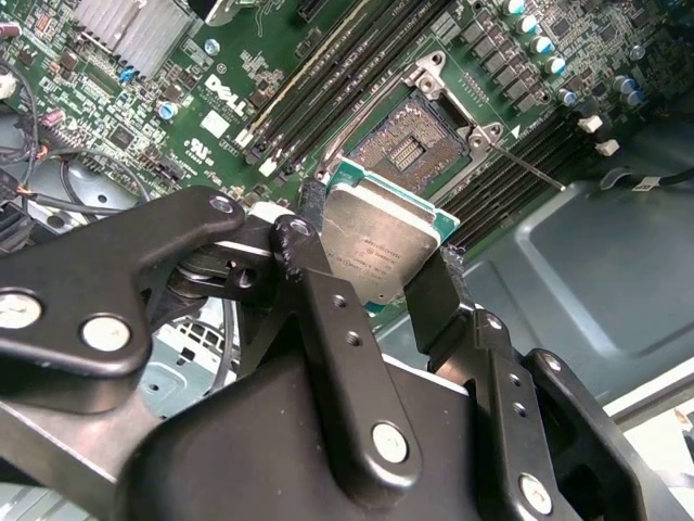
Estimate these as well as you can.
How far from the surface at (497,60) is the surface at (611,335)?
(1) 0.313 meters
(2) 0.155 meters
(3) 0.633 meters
(2) 0.155 meters
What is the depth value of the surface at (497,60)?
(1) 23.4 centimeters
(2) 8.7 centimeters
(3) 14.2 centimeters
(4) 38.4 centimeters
(1) 23.4 centimeters
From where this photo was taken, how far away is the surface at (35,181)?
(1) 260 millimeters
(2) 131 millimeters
(1) 260 millimeters
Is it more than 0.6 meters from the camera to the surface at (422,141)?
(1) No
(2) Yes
(1) No
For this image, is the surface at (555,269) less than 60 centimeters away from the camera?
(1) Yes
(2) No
(1) Yes
